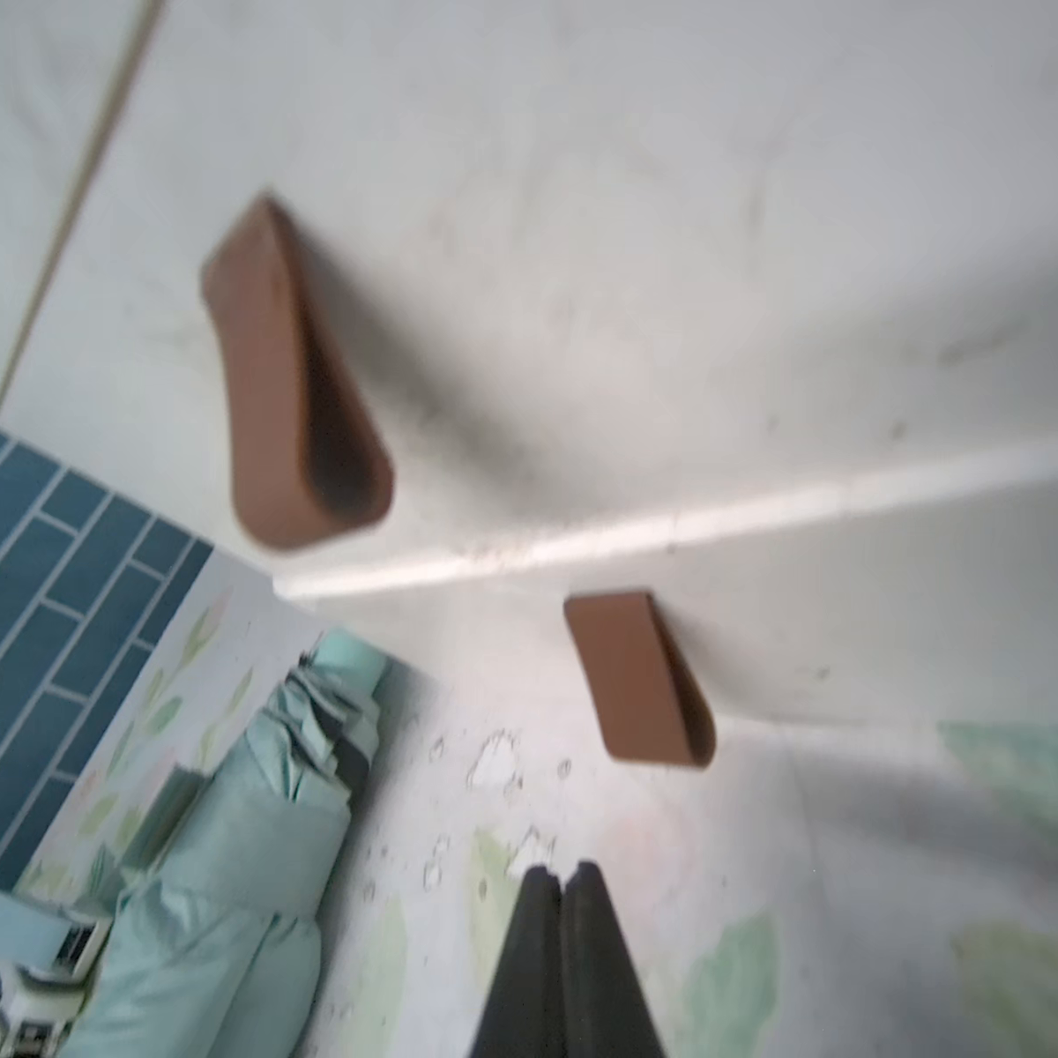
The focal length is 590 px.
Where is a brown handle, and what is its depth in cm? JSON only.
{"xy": [308, 457], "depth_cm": 6.2}
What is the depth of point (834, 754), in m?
0.131
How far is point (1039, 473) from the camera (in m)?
0.060
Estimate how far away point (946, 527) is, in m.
0.070
